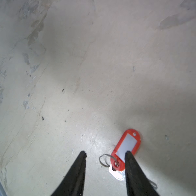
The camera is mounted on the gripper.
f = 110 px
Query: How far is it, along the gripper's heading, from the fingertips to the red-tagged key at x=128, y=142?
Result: 31 millimetres.
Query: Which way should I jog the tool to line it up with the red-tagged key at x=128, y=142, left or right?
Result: Right.
